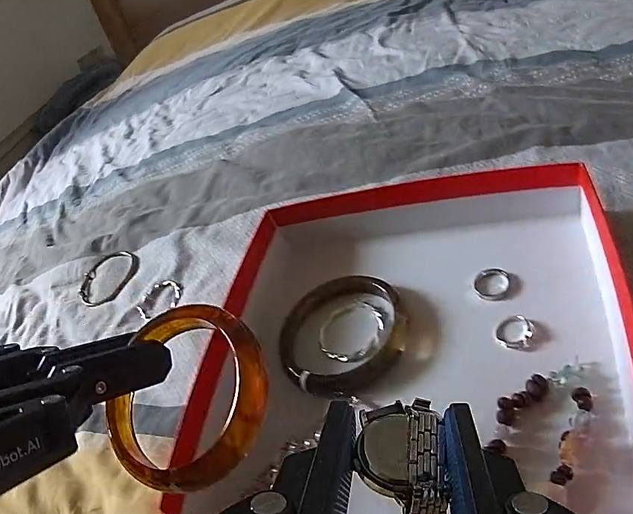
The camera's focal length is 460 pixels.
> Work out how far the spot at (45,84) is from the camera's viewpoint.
1873 millimeters
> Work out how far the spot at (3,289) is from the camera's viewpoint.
557 millimeters
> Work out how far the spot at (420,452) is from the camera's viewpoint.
104 millimeters
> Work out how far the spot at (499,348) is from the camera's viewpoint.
209 millimeters
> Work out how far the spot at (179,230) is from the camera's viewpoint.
425 millimeters
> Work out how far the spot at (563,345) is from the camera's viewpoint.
194 millimeters
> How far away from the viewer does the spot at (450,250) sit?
268 millimeters
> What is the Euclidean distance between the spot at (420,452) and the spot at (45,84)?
2421 millimeters
